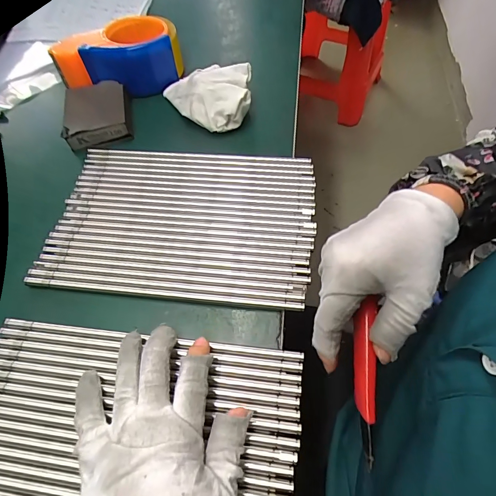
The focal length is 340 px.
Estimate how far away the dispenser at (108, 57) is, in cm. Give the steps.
Opposite edges: (58, 71), (179, 44)
Real size: about 15.5 cm
Apparent size = sqrt((179 - 58)^2 + (71 - 44)^2) = 124 px
Depth = focal length * real size / apparent size = 340 * 15.5 / 124 = 42.5 cm
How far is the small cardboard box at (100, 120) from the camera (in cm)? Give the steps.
Opposite edges: (63, 116), (131, 116)
Real size: about 7.9 cm
Apparent size = 131 - 63 = 68 px
Depth = focal length * real size / apparent size = 340 * 7.9 / 68 = 39.5 cm
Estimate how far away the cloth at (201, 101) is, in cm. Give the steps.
Opposite edges: (163, 95), (251, 95)
Real size: about 10.3 cm
Apparent size = 251 - 163 = 88 px
Depth = focal length * real size / apparent size = 340 * 10.3 / 88 = 39.8 cm
